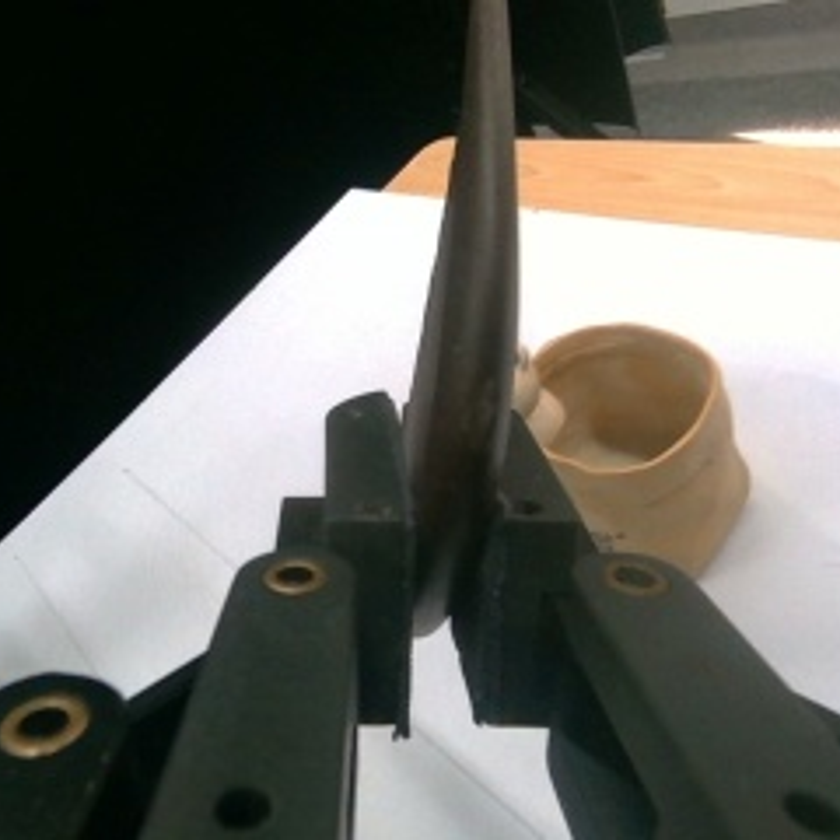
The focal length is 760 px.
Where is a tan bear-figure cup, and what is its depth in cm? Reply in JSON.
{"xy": [631, 425], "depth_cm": 31.8}
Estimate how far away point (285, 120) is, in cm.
125.7
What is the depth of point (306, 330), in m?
0.54
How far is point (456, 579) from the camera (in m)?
0.09
